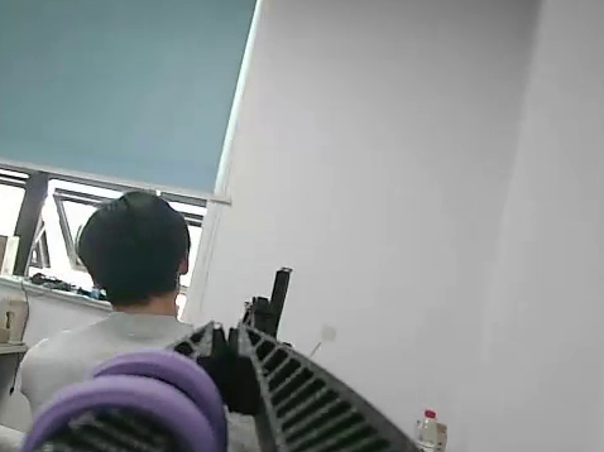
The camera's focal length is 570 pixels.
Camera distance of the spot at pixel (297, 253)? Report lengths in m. 2.214 metres
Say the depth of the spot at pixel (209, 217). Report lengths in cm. 232.0 centimetres
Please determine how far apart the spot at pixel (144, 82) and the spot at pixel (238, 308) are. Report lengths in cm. 110.2 centimetres
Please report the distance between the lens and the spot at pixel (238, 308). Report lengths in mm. 2223 millimetres
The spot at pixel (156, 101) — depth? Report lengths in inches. 98.3 inches
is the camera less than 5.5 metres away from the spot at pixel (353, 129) yes
